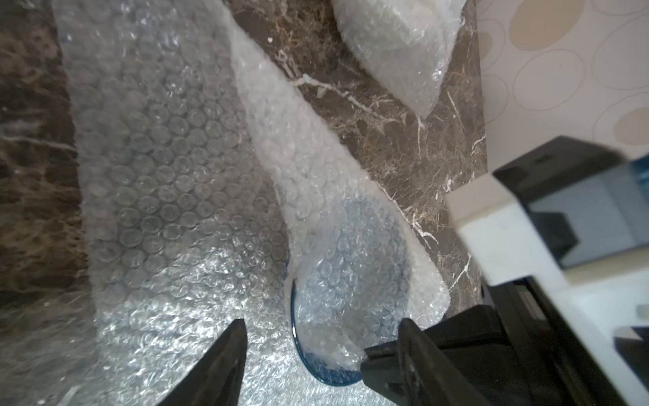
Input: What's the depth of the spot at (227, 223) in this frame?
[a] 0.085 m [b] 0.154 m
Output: [b]
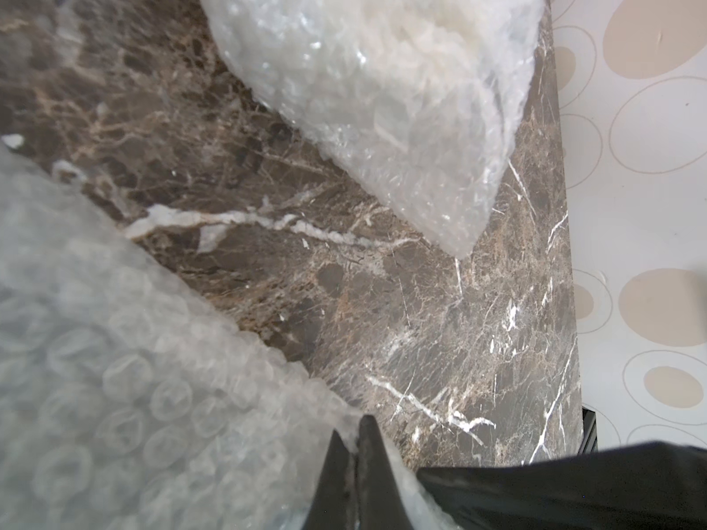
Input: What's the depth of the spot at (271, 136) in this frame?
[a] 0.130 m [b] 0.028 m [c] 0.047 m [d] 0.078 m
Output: [a]
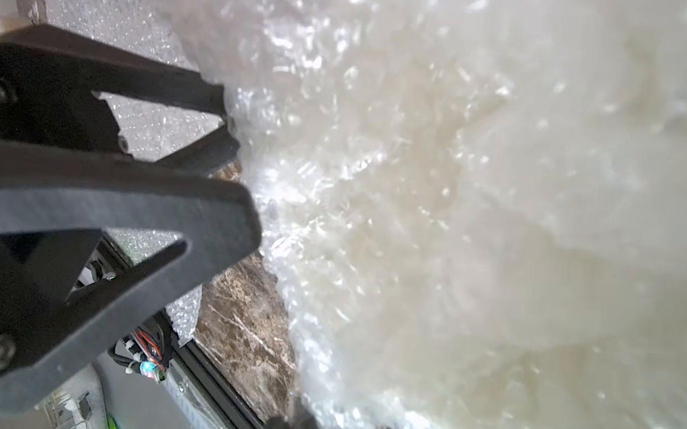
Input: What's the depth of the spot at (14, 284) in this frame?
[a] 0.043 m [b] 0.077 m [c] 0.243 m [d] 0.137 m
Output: [b]
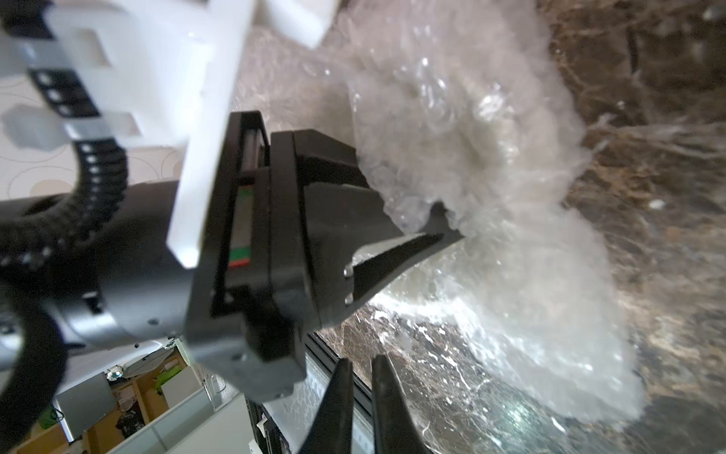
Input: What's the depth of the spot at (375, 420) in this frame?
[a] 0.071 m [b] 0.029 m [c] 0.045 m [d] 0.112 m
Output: [a]
